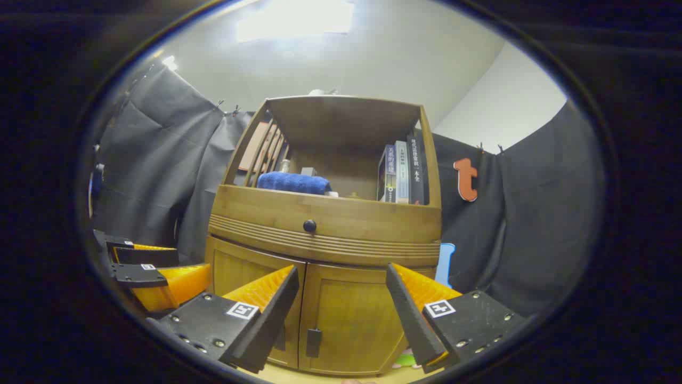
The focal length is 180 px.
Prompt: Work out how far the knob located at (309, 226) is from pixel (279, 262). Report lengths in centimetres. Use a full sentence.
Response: The actual distance between the knob located at (309, 226) and pixel (279, 262) is close to 10.7 centimetres.

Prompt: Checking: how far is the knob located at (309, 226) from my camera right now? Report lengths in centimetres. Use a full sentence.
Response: Looking through the camera, the knob located at (309, 226) is about 30.6 centimetres away.

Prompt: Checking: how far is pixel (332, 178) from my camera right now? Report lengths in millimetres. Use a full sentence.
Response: Pixel (332, 178) has a depth from the camera of 729 millimetres.

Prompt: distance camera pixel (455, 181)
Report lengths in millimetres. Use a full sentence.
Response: Pixel (455, 181) appears at a camera distance of 713 millimetres.

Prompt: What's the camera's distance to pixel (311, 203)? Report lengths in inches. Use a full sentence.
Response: Pixel (311, 203) sits 13.2 inches from the camera.

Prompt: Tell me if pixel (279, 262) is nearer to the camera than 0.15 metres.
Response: No.

